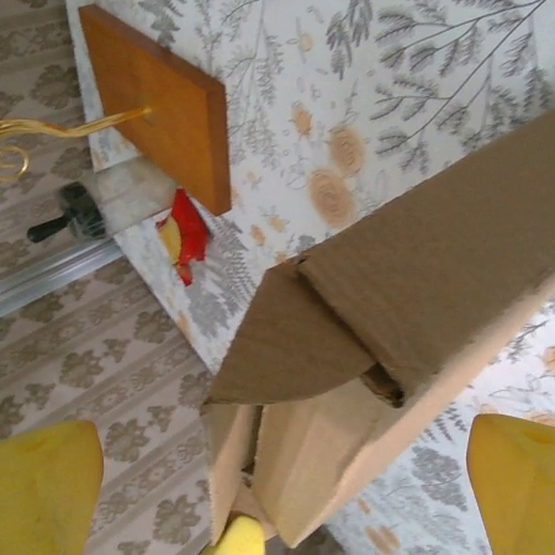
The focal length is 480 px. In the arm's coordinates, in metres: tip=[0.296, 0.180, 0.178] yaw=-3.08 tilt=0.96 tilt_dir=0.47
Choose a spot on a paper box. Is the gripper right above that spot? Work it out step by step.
Paper box: at (365, 332)
Spot straight below the gripper: (405, 349)
Offset right in the picture ≈ -0.007 m
Offset up in the picture ≈ 0.005 m
Picture right, in the arm's axes = (cos(yaw), sin(yaw)) = (cos(-3.08), sin(-3.08)) = (-0.998, -0.062)
Picture up, in the arm's axes = (-sin(yaw), cos(yaw)) = (0.062, -0.998)
Move = offset right * picture right + offset up * picture up = -0.007 * (-0.998, -0.062) + 0.005 * (0.062, -0.998) = (0.007, -0.005) m
Goal = tip + move = (0.296, 0.180) + (0.007, -0.005) = (0.303, 0.175) m
Distance to move = sqrt(0.007^2 + (-0.005)^2) = 0.009 m
Lined up (within 0.02 m)? 0.009 < 0.02, so yes
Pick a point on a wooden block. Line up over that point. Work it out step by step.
Wooden block: at (181, 136)
Spot straight below the gripper: (405, 349)
Offset right in the picture ≈ -0.305 m
Offset up in the picture ≈ -0.115 m (measured parallel to the ground, though from here the point appears above the landing spot)
Picture right, in the arm's axes = (cos(yaw), sin(yaw)) = (cos(-3.08), sin(-3.08)) = (-0.998, -0.062)
Picture up, in the arm's axes = (-sin(yaw), cos(yaw)) = (0.062, -0.998)
Move = offset right * picture right + offset up * picture up = -0.305 * (-0.998, -0.062) + (-0.115) * (0.062, -0.998) = (0.297, 0.134) m
Goal = tip + move = (0.296, 0.180) + (0.297, 0.134) = (0.593, 0.314) m
Distance to move = sqrt(0.297^2 + 0.134^2) = 0.326 m
Lined up before moving (within 0.02 m)? 0.326 >= 0.02, so no
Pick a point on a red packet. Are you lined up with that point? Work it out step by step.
Red packet: at (184, 233)
Spot straight below the gripper: (405, 349)
Offset right in the picture ≈ -0.319 m
Offset up in the picture ≈ -0.229 m (measured parallel to the ground, though from here the point appears above the landing spot)
Picture right, in the arm's axes = (cos(yaw), sin(yaw)) = (cos(-3.08), sin(-3.08)) = (-0.998, -0.062)
Picture up, in the arm's axes = (-sin(yaw), cos(yaw)) = (0.062, -0.998)
Move = offset right * picture right + offset up * picture up = -0.319 * (-0.998, -0.062) + (-0.229) * (0.062, -0.998) = (0.304, 0.248) m
Goal = tip + move = (0.296, 0.180) + (0.304, 0.248) = (0.600, 0.428) m
Distance to move = sqrt(0.304^2 + 0.248^2) = 0.392 m
Lined up (within 0.02 m)? 0.392 >= 0.02, so no
